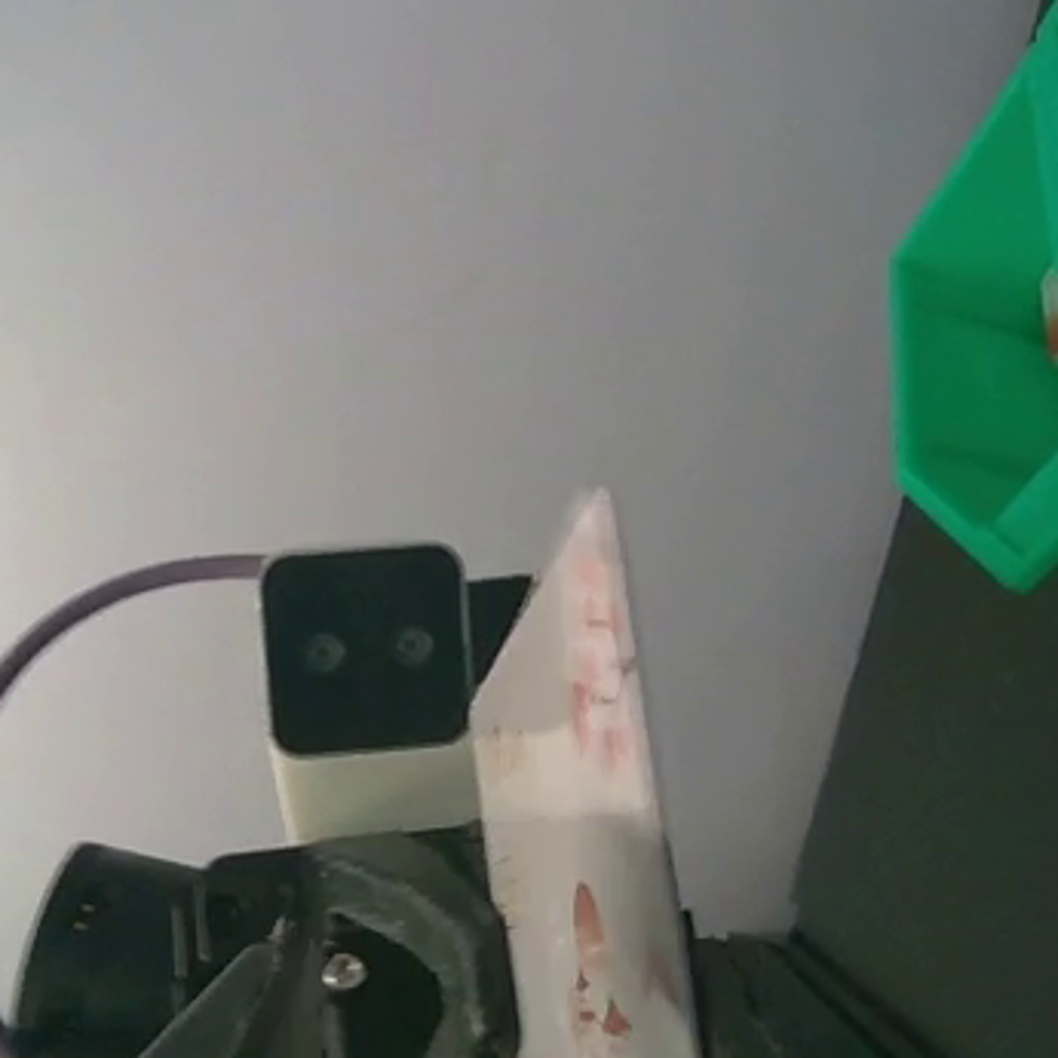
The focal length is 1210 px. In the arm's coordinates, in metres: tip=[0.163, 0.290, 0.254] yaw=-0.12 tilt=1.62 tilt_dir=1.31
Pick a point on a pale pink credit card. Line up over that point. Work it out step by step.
Pale pink credit card: at (581, 866)
Going straight down, the gripper lands at: (631, 1038)
Offset right in the image ≈ 0.004 m
Offset up in the image ≈ 0.018 m
Image right, in the arm's axes = (cos(yaw), sin(yaw)) = (cos(-0.12), sin(-0.12)) = (0.993, -0.120)
Image up, in the arm's axes = (-sin(yaw), cos(yaw)) = (0.120, 0.993)
Move = offset right × image right + offset up × image up = 0.004 × (0.993, -0.120) + 0.018 × (0.120, 0.993) = (0.006, 0.017) m
Target = tip + move = (0.163, 0.290) + (0.006, 0.017) = (0.169, 0.307) m
Length of the move = √(0.006² + 0.017²) = 0.018 m
Lined up already (within 0.02 m)? 0.018 < 0.02, so yes
